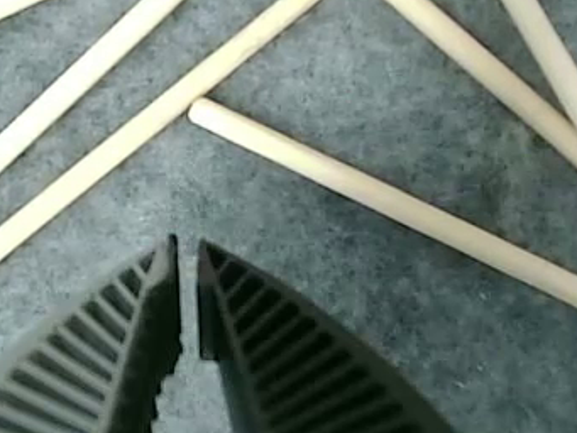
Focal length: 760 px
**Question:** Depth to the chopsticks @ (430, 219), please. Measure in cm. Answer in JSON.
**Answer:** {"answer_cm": 15.5}

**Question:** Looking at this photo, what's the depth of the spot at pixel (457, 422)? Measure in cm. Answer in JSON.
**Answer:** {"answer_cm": 15.7}

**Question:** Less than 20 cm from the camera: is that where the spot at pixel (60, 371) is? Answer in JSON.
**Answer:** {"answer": true}

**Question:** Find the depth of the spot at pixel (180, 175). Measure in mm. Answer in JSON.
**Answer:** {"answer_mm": 160}

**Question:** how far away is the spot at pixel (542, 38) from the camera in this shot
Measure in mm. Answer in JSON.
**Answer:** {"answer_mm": 157}

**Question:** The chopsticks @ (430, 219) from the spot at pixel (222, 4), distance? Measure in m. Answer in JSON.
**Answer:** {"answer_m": 0.063}

